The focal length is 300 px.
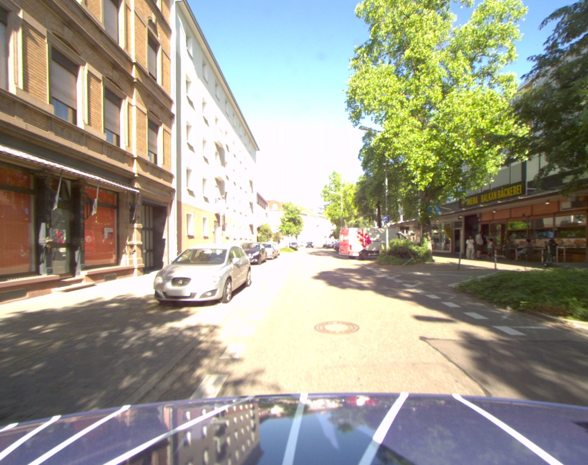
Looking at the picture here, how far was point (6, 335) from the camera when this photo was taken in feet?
17.8

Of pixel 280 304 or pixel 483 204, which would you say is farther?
pixel 483 204

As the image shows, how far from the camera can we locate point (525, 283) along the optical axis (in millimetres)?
6714

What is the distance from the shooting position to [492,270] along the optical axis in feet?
44.9

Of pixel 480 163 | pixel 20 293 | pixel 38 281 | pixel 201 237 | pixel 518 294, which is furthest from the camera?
pixel 201 237

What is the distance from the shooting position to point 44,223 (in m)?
8.74

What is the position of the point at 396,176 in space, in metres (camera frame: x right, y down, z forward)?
(7.36, -3.98, 21.02)

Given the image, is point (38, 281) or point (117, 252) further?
point (117, 252)

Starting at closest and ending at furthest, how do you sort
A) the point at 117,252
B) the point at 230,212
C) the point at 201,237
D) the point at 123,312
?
the point at 123,312, the point at 117,252, the point at 201,237, the point at 230,212

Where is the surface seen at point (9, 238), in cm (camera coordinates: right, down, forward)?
(-757, 18, 823)

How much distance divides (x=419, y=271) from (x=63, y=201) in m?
14.8

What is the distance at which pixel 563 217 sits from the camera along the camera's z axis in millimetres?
15192

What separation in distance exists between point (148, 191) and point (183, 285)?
8.91 meters

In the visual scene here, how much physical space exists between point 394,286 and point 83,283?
1053 cm

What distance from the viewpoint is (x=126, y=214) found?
514 inches

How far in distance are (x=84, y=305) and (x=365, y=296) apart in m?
7.57

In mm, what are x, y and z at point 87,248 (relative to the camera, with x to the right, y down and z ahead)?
(-7398, 585, 10965)

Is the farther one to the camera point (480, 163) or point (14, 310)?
point (480, 163)

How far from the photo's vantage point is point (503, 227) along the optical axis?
2101 cm

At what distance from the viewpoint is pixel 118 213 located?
12434 mm

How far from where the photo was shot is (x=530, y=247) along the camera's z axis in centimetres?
1644

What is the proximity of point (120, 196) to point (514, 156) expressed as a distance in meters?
14.2

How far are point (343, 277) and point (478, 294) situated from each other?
5.71 metres
